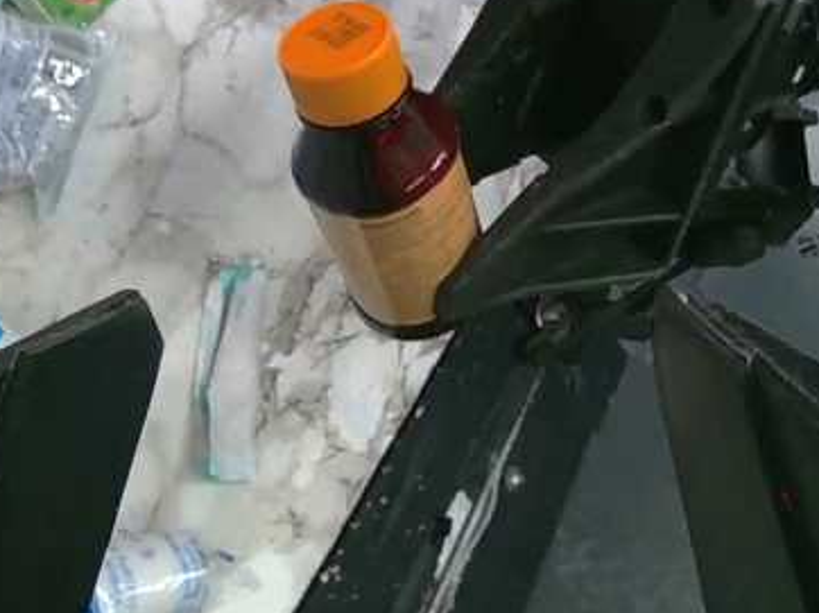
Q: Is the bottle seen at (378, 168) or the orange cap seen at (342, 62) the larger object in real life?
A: The bottle.
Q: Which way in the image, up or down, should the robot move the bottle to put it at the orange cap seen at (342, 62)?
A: Up.
